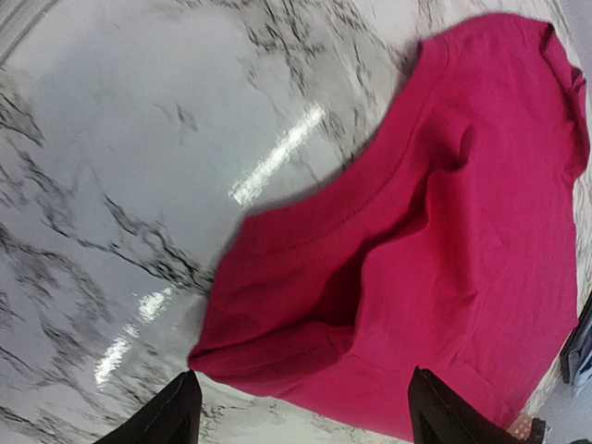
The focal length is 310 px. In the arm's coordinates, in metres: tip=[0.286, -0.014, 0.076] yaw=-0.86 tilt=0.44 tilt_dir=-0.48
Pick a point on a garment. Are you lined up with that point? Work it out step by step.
Garment: at (430, 261)
Going straight down, the gripper lands at: (256, 311)
Offset right in the picture ~ 0.114 m
Offset up in the picture ~ 0.004 m
Picture right, in the arm's axes = (cos(yaw), sin(yaw)) = (cos(-0.86), sin(-0.86)) = (0.652, -0.758)
Picture up, in the arm's axes = (-sin(yaw), cos(yaw)) = (0.758, 0.652)
Move = offset right * picture right + offset up * picture up = 0.114 * (0.652, -0.758) + 0.004 * (0.758, 0.652) = (0.077, -0.084) m
Goal = tip + move = (0.286, -0.014) + (0.077, -0.084) = (0.363, -0.098) m
Distance to move = sqrt(0.077**2 + (-0.084)**2) = 0.114 m
Lined up (within 0.02 m)? 0.114 >= 0.02, so no
